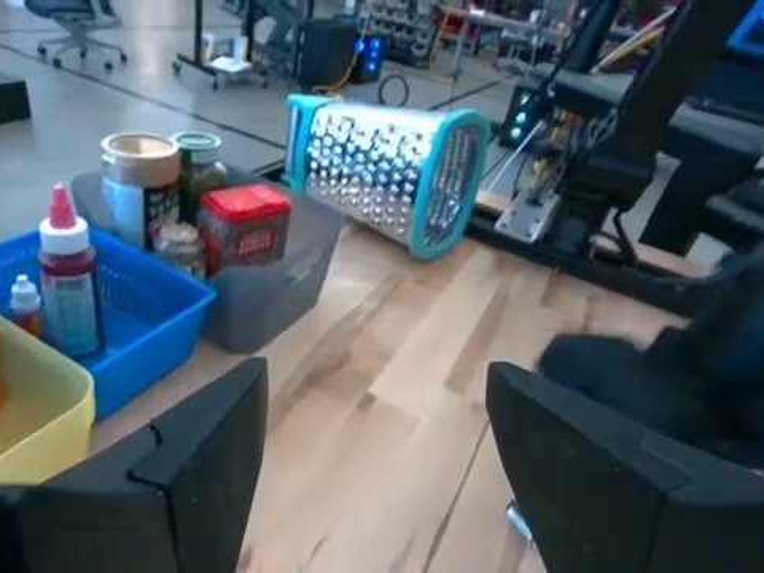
Is a small rightward camera yaw a good way to centre the blue tray at column 156, row 303? Answer: No.
To grab the blue tray at column 156, row 303, should the gripper move toward the right or left side of the image? Answer: Left.
